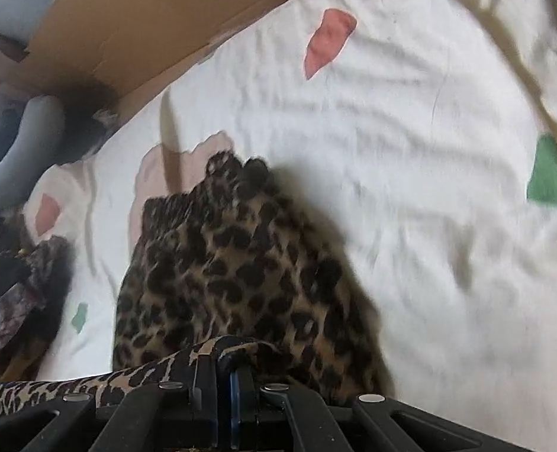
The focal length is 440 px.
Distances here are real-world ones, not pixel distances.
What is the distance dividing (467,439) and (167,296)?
299 mm

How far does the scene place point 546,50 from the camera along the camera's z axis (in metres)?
0.207

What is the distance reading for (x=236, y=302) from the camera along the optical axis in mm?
276

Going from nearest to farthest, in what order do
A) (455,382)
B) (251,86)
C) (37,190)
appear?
(455,382) < (251,86) < (37,190)

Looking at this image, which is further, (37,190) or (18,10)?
(37,190)

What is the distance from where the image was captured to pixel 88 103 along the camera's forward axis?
2.677 feet

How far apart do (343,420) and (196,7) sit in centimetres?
56.2

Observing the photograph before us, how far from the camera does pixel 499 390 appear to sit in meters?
0.173

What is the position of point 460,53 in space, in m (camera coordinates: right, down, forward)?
(0.118, -0.111, 0.251)

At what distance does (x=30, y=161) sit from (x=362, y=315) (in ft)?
2.325

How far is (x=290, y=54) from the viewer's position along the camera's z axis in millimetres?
400

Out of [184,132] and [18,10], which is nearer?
[184,132]

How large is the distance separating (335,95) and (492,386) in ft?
0.781

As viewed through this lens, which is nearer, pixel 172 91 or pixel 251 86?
pixel 251 86

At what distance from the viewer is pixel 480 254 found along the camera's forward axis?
20.8 centimetres

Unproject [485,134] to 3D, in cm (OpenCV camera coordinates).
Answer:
(11.6, -5.2, 22.5)

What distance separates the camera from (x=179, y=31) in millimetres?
583

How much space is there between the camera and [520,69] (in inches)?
8.40

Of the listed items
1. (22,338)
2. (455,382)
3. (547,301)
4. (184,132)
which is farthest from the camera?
(22,338)

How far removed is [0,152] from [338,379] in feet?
2.757

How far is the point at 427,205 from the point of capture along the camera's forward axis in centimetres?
24.3

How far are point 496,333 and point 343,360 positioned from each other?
0.272 ft

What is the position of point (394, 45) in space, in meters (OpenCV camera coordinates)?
(0.089, -0.135, 0.305)
